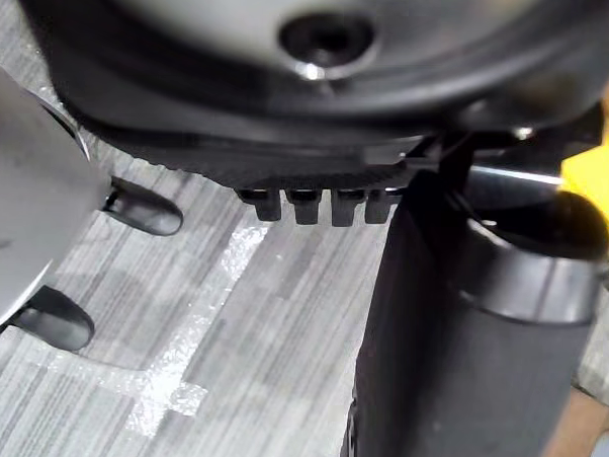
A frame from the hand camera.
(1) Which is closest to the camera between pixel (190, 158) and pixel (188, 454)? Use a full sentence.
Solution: Depth-wise, of pixel (190, 158) and pixel (188, 454), the nearer is pixel (190, 158).
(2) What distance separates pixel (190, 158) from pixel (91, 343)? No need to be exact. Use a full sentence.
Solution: Pixel (190, 158) and pixel (91, 343) are 66cm apart.
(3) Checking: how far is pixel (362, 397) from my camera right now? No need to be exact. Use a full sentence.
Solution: The camera sees pixel (362, 397) at a depth of 7cm.
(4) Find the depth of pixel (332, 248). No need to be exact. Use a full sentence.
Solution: The estimated depth of pixel (332, 248) from the camera is 64cm.
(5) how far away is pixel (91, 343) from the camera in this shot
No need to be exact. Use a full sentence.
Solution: The image puts pixel (91, 343) at a depth of 57cm.
